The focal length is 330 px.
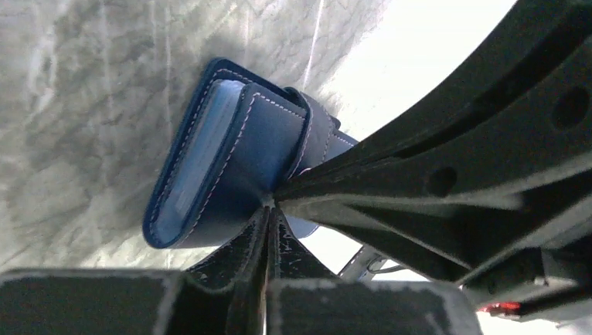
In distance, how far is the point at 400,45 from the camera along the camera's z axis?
8.89 inches

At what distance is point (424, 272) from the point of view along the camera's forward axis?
13.3 centimetres

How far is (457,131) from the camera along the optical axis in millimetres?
96

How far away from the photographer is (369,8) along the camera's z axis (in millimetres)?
180

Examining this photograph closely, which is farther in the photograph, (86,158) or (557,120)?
(86,158)

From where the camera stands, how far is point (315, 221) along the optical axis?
0.478ft

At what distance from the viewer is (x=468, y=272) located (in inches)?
4.61

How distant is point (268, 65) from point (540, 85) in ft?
0.33

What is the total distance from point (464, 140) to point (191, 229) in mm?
94

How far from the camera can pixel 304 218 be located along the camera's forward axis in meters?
0.15

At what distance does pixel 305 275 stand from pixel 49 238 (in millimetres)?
87

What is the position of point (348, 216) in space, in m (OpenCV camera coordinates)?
(0.021, 0.020, 0.135)

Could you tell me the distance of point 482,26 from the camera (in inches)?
13.34

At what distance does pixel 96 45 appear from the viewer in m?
0.09

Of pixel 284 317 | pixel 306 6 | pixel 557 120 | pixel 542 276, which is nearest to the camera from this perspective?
pixel 284 317

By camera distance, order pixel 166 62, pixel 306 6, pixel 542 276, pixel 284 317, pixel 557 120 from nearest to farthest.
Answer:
pixel 284 317
pixel 557 120
pixel 542 276
pixel 166 62
pixel 306 6

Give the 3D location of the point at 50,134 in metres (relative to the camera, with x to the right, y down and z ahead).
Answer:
(-0.070, -0.009, 0.091)

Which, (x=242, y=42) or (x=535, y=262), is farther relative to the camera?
(x=242, y=42)

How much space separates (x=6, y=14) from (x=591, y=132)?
0.395 ft

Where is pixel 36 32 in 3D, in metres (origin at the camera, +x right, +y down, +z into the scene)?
(-0.063, -0.033, 0.079)

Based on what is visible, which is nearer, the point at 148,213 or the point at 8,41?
the point at 8,41

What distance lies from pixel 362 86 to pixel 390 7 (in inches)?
1.85
